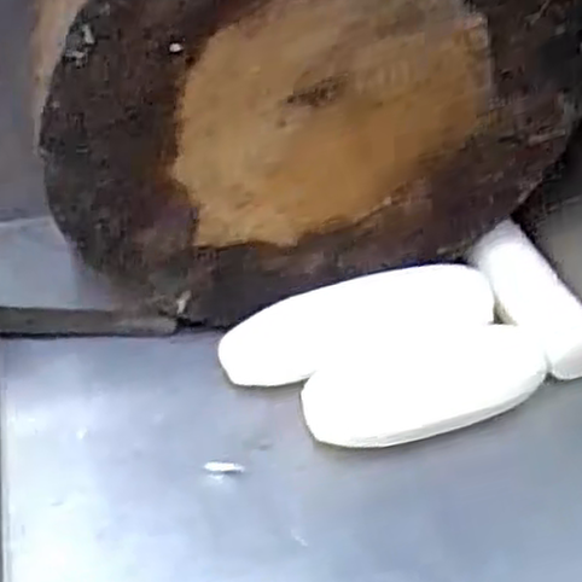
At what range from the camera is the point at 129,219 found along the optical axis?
67.9cm

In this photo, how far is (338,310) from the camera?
750 mm

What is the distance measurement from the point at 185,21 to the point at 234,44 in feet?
0.15

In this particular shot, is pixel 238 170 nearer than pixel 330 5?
No

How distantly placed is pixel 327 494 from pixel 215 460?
0.09 meters

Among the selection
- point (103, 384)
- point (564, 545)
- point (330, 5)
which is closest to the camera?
point (330, 5)

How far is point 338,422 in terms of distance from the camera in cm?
70.1

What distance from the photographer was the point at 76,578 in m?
0.63

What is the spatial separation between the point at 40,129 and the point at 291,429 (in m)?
0.31

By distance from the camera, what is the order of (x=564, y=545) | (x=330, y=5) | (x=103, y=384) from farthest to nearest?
1. (x=103, y=384)
2. (x=564, y=545)
3. (x=330, y=5)

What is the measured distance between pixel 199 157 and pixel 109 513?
278mm

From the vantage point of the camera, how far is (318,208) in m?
0.72

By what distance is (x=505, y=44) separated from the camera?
2.185 ft

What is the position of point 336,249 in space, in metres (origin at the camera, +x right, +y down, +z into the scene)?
(0.037, -0.035, 0.757)

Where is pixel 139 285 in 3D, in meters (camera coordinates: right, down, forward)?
(-0.124, -0.004, 0.722)

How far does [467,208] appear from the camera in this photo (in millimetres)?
762

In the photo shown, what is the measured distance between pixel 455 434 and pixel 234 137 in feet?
0.98

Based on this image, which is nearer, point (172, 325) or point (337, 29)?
point (337, 29)

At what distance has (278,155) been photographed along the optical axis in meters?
0.68

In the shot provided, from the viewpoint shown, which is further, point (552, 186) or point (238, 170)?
point (552, 186)

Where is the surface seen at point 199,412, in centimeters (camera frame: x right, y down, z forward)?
(-7.5, 10.0, 73.1)

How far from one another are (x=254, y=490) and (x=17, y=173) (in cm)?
37.3

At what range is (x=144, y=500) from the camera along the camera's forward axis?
678 millimetres
